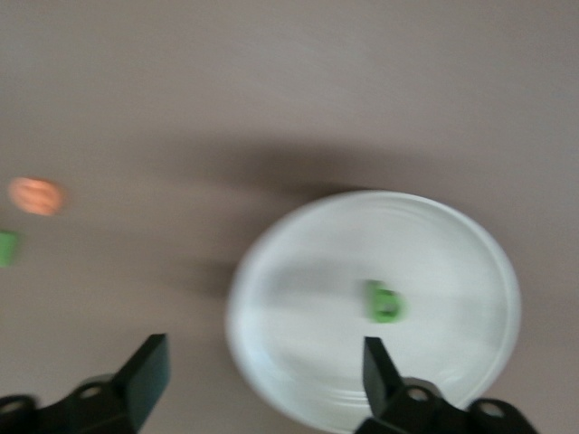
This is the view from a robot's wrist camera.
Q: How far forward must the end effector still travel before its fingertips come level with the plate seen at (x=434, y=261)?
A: About 0.087 meters, forward only.
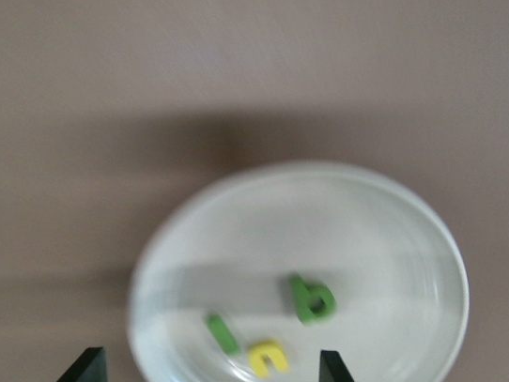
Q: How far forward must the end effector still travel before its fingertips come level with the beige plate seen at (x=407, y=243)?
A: About 0.052 meters, forward only.
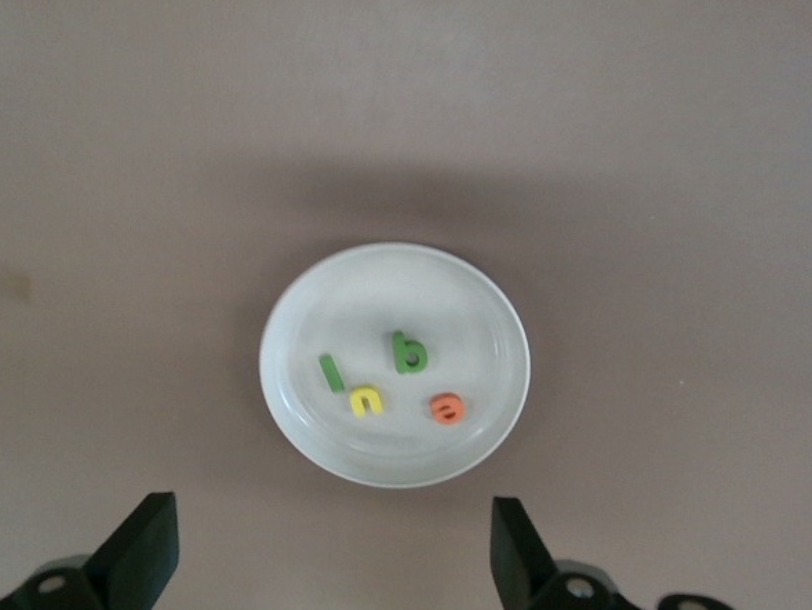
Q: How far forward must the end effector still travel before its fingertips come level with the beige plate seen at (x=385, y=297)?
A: About 0.237 meters, forward only.
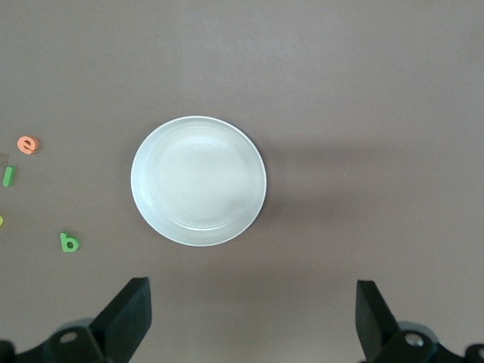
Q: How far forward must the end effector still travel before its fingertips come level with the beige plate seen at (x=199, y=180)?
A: About 0.373 meters, forward only.
